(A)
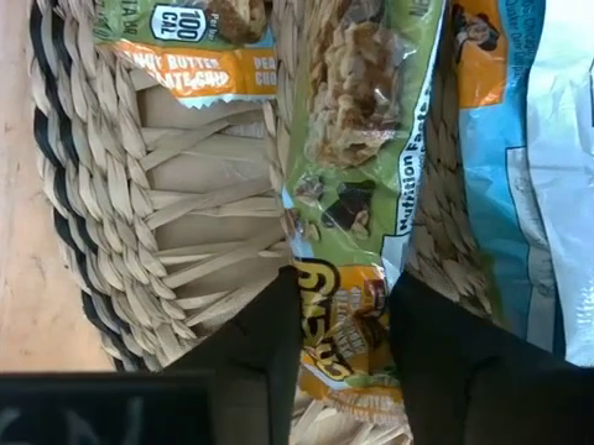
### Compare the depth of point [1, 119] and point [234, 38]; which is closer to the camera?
I'd say point [234, 38].

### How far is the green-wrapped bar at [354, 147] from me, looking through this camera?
Its depth is about 8cm.

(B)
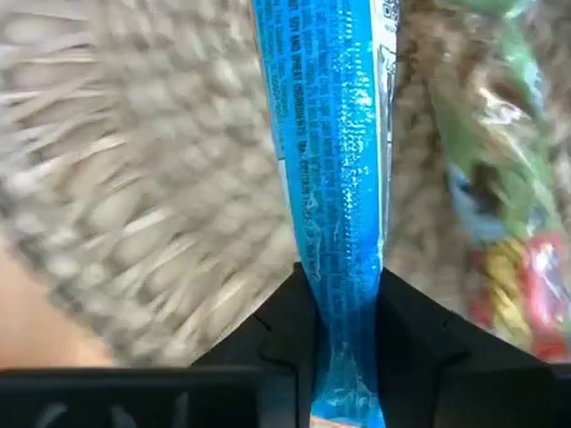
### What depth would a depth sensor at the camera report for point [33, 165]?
Point [33, 165] sits about 16cm away.

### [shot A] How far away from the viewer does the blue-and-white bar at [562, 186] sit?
The camera is 8cm from the blue-and-white bar at [562, 186].

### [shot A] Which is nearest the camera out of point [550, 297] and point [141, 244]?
Point [550, 297] is closest.

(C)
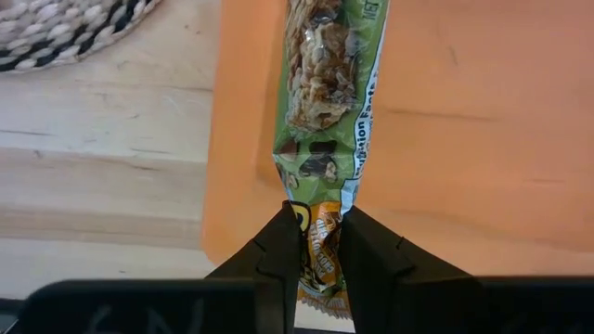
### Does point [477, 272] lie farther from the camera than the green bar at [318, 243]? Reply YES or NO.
YES

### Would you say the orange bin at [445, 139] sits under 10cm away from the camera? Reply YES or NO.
NO

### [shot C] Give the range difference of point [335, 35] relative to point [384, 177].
Something like -11cm.

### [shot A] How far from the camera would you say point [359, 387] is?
Its depth is about 9cm.

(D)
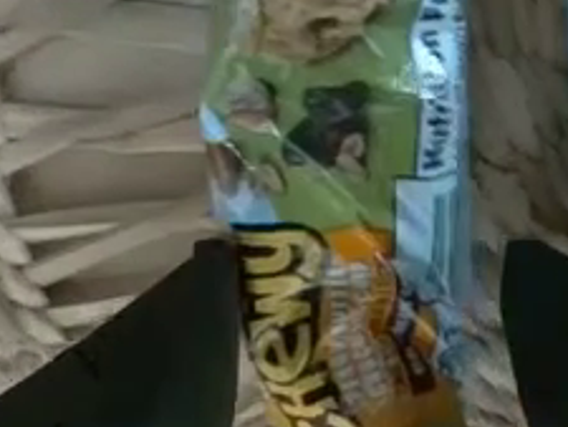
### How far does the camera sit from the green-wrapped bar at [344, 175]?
Its depth is about 9cm.

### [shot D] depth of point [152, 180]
Roughly 12cm from the viewpoint.

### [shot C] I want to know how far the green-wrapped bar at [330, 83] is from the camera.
8cm from the camera.

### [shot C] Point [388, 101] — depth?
Approximately 16cm.

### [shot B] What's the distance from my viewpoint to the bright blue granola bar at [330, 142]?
Maybe 7cm.

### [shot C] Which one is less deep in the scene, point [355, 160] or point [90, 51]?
Point [355, 160], I think.

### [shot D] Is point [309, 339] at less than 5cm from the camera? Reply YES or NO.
NO

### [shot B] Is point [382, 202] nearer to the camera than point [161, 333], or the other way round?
Point [382, 202], by the look of it.

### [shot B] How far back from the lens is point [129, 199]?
It's about 16cm away.

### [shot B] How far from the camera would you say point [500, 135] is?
I'd estimate 11cm.

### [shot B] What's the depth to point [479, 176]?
Close to 11cm.

